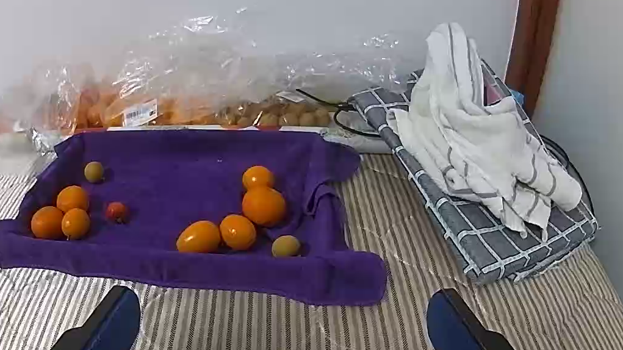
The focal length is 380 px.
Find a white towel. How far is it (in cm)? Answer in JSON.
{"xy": [478, 150], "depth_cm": 35.7}
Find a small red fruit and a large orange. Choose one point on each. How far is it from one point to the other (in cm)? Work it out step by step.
Small red fruit: at (118, 213), depth ≈ 37.1 cm
Large orange: at (264, 205), depth ≈ 35.8 cm
Offset in the image plane ≈ 15.7 cm
Depth offset = 37.1 − 35.8 = 1.3 cm
Total distance = √(offset in the image plane² + depth offset²) = √(15.7² + 1.3²) = 15.8 cm
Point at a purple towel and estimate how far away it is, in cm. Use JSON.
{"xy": [176, 177], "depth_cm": 44.0}
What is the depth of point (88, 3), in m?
0.51
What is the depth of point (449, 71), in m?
0.40
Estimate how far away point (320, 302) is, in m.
0.31
